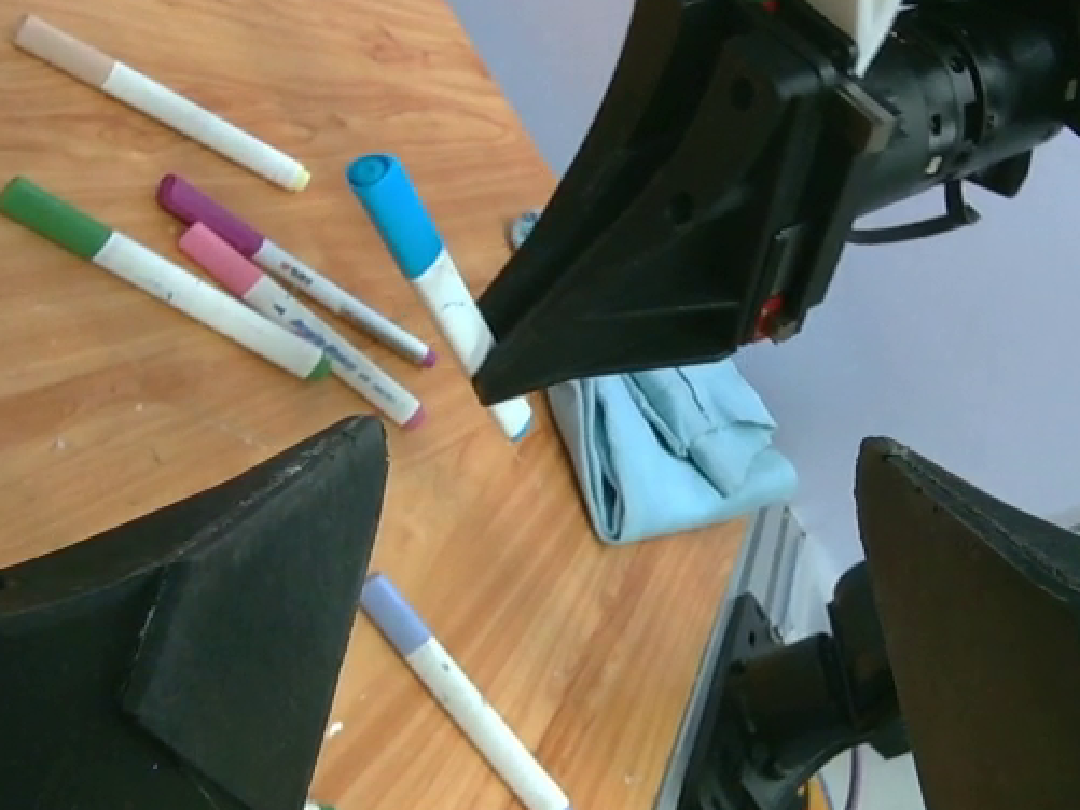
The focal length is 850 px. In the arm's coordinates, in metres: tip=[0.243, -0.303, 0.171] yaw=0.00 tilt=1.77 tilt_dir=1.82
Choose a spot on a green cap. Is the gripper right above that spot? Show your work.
Green cap: pixel (26, 203)
Going straight down, the gripper lands at: (89, 762)
Error right in the image ≈ -0.110 m
Error up in the image ≈ 0.122 m
Image right, in the arm's axes = (cos(yaw), sin(yaw)) = (cos(0.00), sin(0.00)) = (1.000, 0.000)
Image up, in the arm's axes = (-sin(yaw), cos(yaw)) = (0.000, 1.000)
Move = error right × image right + error up × image up = -0.110 × (1.000, 0.000) + 0.122 × (0.000, 1.000) = (-0.110, 0.122) m
Target = tip + move = (0.243, -0.303) + (-0.110, 0.122) = (0.133, -0.181) m
Length of the move = √((-0.110)² + 0.122²) = 0.164 m
Lined up (within 0.02 m)? 0.164 ≥ 0.02, so no
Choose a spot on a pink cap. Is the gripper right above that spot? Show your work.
Pink cap: pixel (203, 246)
Going straight down, the gripper lands at: (89, 762)
Error right in the image ≈ -0.066 m (as if seen from straight overhead; perspective puts the point's pixel right of the landing spot)
Error up in the image ≈ 0.166 m
Image right, in the arm's axes = (cos(yaw), sin(yaw)) = (cos(0.00), sin(0.00)) = (1.000, 0.000)
Image up, in the arm's axes = (-sin(yaw), cos(yaw)) = (0.000, 1.000)
Move = error right × image right + error up × image up = -0.066 × (1.000, 0.000) + 0.166 × (0.000, 1.000) = (-0.066, 0.166) m
Target = tip + move = (0.243, -0.303) + (-0.066, 0.166) = (0.177, -0.137) m
Length of the move = √((-0.066)² + 0.166²) = 0.179 m
Lined up (within 0.02 m)? 0.179 ≥ 0.02, so no
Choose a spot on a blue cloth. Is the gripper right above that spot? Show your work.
Blue cloth: pixel (673, 453)
Going straight down, the gripper lands at: (89, 762)
Error right in the image ≈ 0.224 m
Error up in the image ≈ 0.319 m
Image right, in the arm's axes = (cos(yaw), sin(yaw)) = (cos(0.00), sin(0.00)) = (1.000, 0.000)
Image up, in the arm's axes = (-sin(yaw), cos(yaw)) = (0.000, 1.000)
Move = error right × image right + error up × image up = 0.224 × (1.000, 0.000) + 0.319 × (0.000, 1.000) = (0.224, 0.319) m
Target = tip + move = (0.243, -0.303) + (0.224, 0.319) = (0.467, 0.016) m
Length of the move = √(0.224² + 0.319²) = 0.390 m
Lined up (within 0.02 m)? 0.390 ≥ 0.02, so no
